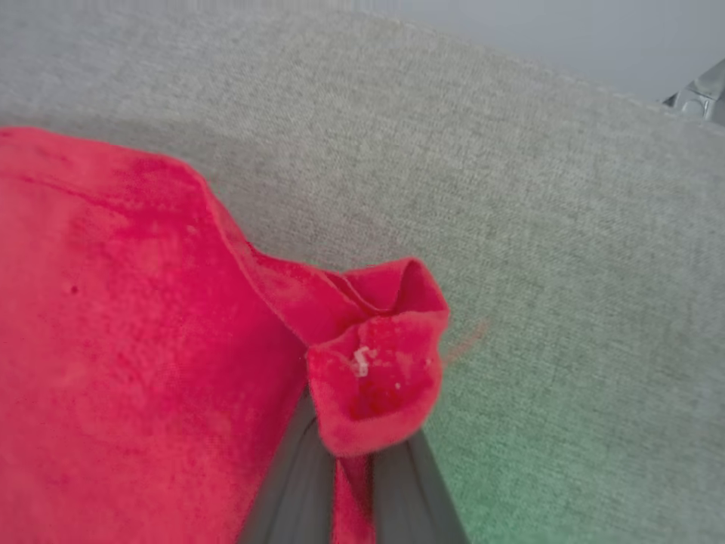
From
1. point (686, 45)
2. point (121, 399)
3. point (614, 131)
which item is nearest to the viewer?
point (121, 399)

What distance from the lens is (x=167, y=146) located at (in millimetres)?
110

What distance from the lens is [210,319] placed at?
10.1 centimetres

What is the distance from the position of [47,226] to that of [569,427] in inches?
6.14

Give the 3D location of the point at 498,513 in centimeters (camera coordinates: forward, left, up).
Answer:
(9.7, -3.5, -6.3)

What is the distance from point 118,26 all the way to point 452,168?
0.120 m

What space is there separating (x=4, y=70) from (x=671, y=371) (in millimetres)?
223

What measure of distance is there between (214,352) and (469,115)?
0.103 metres

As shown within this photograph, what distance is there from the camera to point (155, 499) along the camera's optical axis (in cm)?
9.2

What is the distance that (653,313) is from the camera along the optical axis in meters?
0.106

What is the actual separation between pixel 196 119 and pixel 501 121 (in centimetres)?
9.4

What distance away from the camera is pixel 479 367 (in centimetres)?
10.1

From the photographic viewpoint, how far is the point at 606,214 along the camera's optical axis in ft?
0.364

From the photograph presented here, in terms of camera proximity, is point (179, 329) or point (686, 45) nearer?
point (179, 329)

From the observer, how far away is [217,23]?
12.1 centimetres

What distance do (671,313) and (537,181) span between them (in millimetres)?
53

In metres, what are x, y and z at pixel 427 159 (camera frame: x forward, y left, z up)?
(0.111, -0.019, 0.033)

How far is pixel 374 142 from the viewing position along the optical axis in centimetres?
11.2

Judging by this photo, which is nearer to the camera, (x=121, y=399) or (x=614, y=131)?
(x=121, y=399)

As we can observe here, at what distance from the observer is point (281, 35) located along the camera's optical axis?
12.1 centimetres

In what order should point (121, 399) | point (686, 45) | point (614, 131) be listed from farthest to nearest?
point (686, 45)
point (614, 131)
point (121, 399)

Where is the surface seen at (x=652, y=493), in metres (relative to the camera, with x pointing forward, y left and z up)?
(0.099, -0.077, -0.059)

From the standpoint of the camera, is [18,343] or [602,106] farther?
[602,106]
